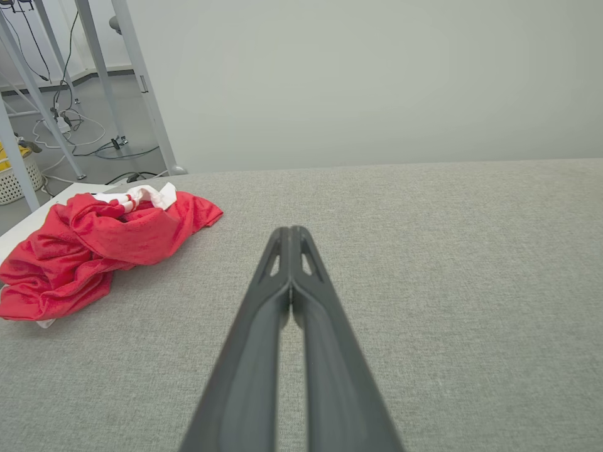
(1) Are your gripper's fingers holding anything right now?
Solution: No, they're empty.
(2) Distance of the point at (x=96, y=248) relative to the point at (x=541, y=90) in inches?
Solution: 30.2
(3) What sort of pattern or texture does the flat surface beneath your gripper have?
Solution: A fine, speckled grey texture
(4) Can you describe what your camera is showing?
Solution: A closed grey gripper points over a mottled grey surface with a crumpled red and white cloth at the left, a pale panel behind it, and metal poles and cables in the background.
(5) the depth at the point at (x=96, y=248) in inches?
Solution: 9.2
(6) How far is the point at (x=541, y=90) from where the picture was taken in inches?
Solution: 23.2
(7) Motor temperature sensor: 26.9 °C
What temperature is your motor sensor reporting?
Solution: 26.9 °C
